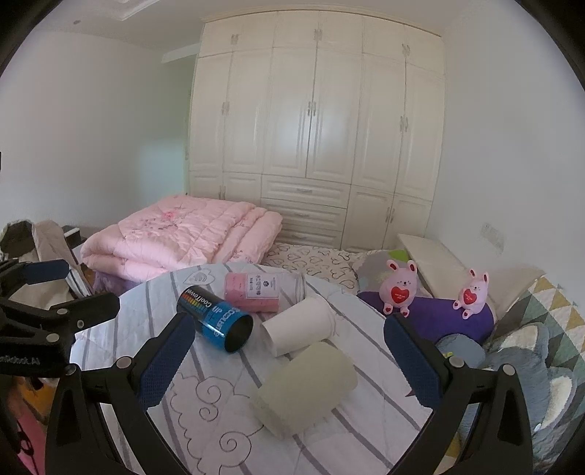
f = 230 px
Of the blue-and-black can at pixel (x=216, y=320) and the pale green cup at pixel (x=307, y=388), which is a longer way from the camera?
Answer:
the blue-and-black can
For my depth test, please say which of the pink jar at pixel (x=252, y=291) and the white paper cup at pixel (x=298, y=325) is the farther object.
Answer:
the pink jar
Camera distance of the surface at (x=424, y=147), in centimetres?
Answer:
approx. 159.6 centimeters
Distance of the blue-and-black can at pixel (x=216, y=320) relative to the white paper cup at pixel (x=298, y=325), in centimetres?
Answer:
approx. 11.0 centimeters
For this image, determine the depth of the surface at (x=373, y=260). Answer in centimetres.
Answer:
approx. 123.5 centimeters
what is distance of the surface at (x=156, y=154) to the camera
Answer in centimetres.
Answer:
approx. 246.2 centimeters
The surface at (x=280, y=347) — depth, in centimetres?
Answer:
approx. 26.9 centimeters
